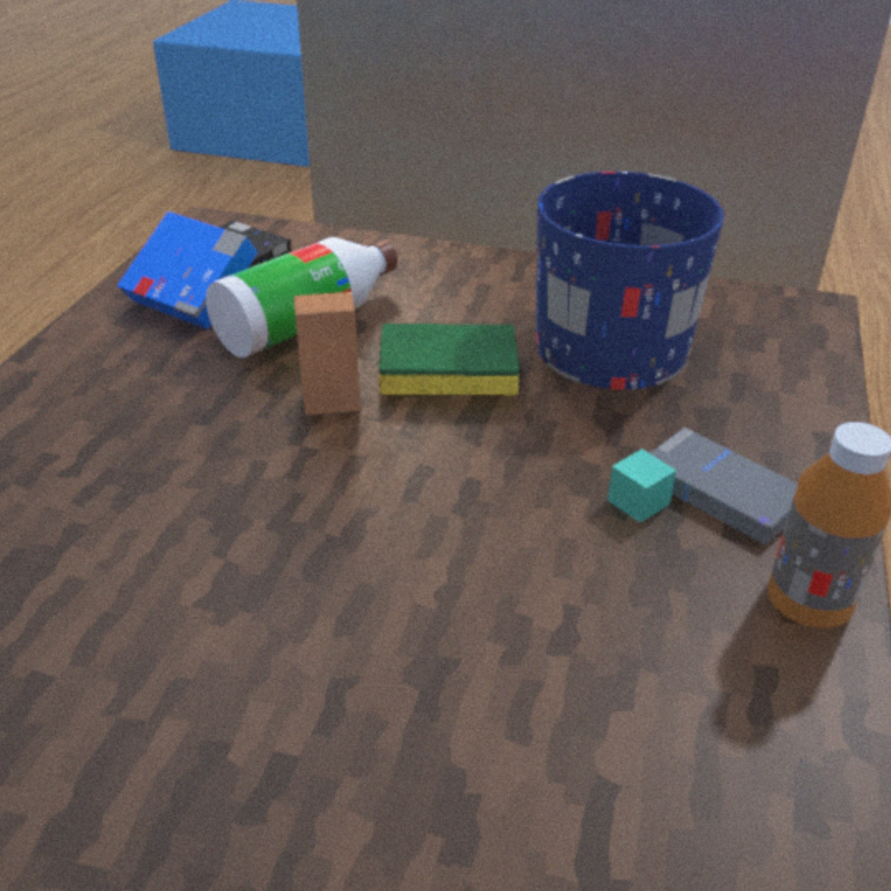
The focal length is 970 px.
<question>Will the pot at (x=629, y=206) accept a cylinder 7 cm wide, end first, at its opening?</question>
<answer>yes</answer>
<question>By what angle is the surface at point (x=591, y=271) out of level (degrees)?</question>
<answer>87</answer>
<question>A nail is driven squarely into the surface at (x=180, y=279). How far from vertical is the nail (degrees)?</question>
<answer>31</answer>
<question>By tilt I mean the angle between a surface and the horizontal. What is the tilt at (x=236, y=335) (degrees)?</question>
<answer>90</answer>
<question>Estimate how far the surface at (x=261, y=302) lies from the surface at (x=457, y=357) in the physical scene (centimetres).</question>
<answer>16</answer>
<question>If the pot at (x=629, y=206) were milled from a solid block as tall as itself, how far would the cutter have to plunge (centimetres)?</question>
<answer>12</answer>
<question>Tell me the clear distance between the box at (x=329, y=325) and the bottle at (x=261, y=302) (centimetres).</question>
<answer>6</answer>
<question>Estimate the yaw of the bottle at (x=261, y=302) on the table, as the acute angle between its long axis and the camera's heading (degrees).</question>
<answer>45</answer>
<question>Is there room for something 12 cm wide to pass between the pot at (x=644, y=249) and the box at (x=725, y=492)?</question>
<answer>no</answer>
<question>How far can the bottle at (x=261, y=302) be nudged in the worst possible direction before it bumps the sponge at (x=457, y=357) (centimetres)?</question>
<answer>5</answer>
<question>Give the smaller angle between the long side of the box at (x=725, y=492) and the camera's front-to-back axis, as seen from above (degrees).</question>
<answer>46</answer>
